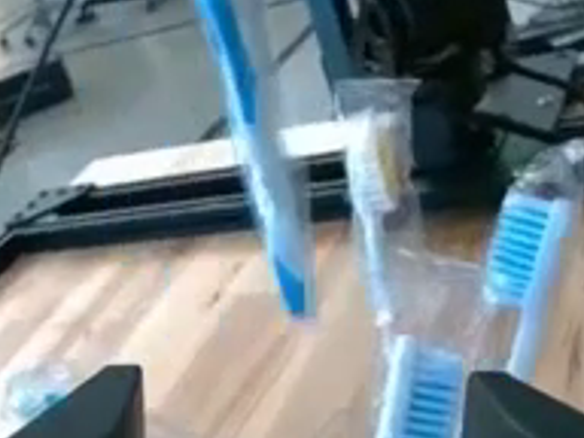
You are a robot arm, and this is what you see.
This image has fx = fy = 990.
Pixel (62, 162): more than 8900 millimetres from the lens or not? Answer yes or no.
No.
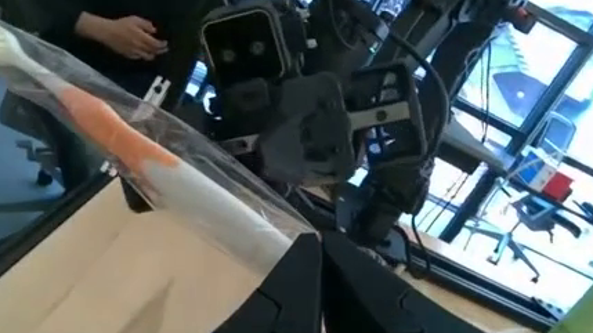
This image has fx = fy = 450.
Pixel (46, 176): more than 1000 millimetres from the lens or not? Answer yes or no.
Yes.
